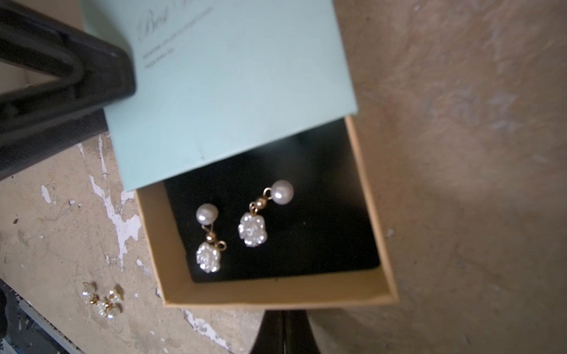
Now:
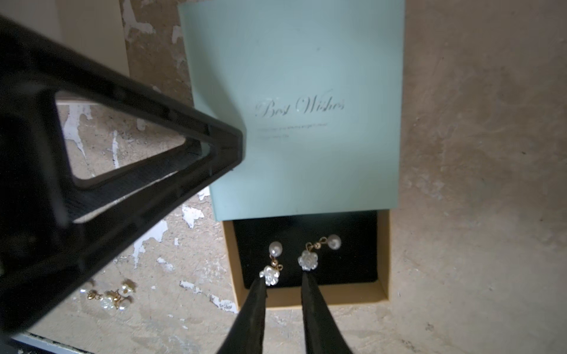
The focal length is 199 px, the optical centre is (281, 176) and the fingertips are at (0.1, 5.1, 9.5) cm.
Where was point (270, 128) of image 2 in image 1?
[155, 47]
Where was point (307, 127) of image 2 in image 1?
[190, 25]
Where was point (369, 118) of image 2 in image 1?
out of view
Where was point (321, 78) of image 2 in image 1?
out of view
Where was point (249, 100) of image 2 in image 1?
[132, 23]
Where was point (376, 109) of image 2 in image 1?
out of view
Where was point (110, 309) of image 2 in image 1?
[108, 318]
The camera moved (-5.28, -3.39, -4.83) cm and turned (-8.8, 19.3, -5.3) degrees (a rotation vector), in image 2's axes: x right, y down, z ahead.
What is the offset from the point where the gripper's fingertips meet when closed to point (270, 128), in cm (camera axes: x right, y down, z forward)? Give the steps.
In image 1: (155, 47)
Lens distortion: small
With the camera's turn undone = (155, 47) rotated by (8.8, -19.3, 5.3) degrees = (16, -90)
Parallax in x = 16 - 270 = -254 px
Pixels from centre = 16 - 281 = -265 px
Depth = (focal length * move right - pixels from centre * move ahead) / parallax = (199 * (-5.28) - (-265) * (-4.83)) / (-254) = (-1050.72 - 1279.95) / (-254) = -2330.67 / (-254) = 9.2 cm
Right of the camera = (x - centre x) * depth / focal length = (270 - 281) * 9.2 / 199 = -0.5 cm
Down from the camera = (y - centre y) * depth / focal length = (128 - 176) * 9.2 / 199 = -2.2 cm
From the fingertips = (right, down, depth) - fingertips = (-0.5, -2.2, 9.2) - (0.1, 5.1, 9.5) = (-0.6, -7.3, -0.3) cm
Would closing now pinch that exact spot? no
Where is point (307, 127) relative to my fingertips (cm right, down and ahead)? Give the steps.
In image 1: (190, 25)
Lens distortion: small
With the camera's turn undone = (190, 25) rotated by (8.8, -19.3, 5.3) degrees = (86, -101)
Parallax in y = -101 - 127 = -228 px
Pixels from centre = -101 - 176 = -277 px
Depth = (focal length * move down - pixels from centre * move ahead) / parallax = (199 * (-3.39) - (-277) * (-4.83)) / (-228) = (-674.61 - 1337.91) / (-228) = -2012.52 / (-228) = 8.8 cm
Right of the camera ~ 1.1 cm
Down from the camera ~ -2.0 cm
From the fingertips = (right, down, depth) - fingertips = (1.1, -2.0, 8.8) - (0.1, 5.1, 9.5) = (1.0, -7.1, -0.7) cm
Would closing now pinch that exact spot? no
